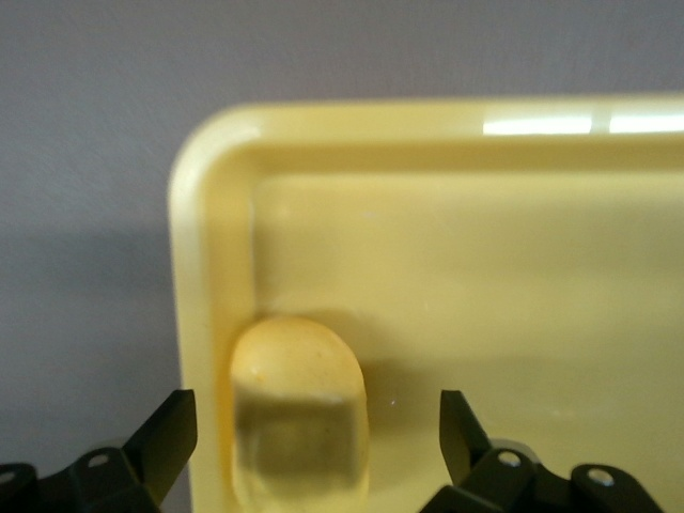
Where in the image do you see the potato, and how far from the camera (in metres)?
[299, 395], 0.167 metres

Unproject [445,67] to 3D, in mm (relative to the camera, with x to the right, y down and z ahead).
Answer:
(43, -82, 176)

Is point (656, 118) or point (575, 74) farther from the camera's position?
point (575, 74)

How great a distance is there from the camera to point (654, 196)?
0.599 ft

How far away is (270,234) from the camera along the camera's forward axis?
199 millimetres

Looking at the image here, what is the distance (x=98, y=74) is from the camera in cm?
19.4

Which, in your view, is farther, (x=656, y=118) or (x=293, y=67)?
(x=293, y=67)

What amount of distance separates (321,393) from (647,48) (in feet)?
0.648

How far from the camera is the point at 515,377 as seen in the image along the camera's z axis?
195mm

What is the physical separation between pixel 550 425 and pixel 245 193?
0.182 metres

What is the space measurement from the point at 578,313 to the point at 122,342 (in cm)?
22.6

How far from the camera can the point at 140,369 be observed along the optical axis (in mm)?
215

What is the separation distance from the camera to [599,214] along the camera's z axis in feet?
0.606

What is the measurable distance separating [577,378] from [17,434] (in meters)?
0.298

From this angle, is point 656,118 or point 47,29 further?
point 47,29

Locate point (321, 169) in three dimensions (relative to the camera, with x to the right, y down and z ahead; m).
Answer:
(-0.011, -0.042, 0.190)

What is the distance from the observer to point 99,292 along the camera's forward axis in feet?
0.694

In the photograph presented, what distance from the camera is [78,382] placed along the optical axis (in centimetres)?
22.1
